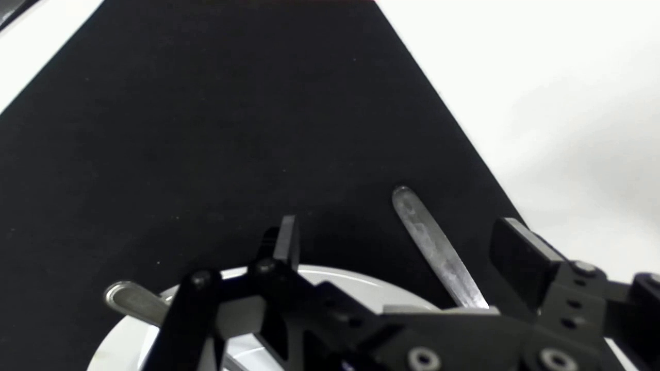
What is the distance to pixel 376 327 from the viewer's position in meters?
0.09

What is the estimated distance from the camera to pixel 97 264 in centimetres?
19.8

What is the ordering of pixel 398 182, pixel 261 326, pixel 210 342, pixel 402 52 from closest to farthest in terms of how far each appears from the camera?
pixel 210 342, pixel 261 326, pixel 402 52, pixel 398 182

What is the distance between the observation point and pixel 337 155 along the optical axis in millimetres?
178

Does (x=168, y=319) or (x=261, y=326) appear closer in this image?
(x=168, y=319)

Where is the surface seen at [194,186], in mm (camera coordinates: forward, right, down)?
(183, -66, 0)

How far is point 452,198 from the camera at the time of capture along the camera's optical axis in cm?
18.8

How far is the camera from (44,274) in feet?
0.66

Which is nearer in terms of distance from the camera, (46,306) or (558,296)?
(558,296)

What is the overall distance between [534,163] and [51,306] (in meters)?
0.26

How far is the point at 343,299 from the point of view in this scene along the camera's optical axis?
0.311ft

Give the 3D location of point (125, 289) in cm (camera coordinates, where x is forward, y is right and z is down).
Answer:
(16.3, -8.9, 4.4)

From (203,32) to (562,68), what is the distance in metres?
0.16

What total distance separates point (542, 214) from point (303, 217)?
0.399 ft

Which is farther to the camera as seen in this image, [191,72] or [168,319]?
[191,72]

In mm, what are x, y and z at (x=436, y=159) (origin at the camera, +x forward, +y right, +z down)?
(180, 50, -13)

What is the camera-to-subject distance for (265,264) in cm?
11.4

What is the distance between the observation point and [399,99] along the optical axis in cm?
17.0

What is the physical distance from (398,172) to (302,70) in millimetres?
65

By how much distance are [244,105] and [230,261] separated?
0.08 m

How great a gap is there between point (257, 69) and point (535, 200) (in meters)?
0.15

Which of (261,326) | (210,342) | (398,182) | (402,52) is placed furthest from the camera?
(398,182)

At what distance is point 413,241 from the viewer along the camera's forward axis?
196 millimetres
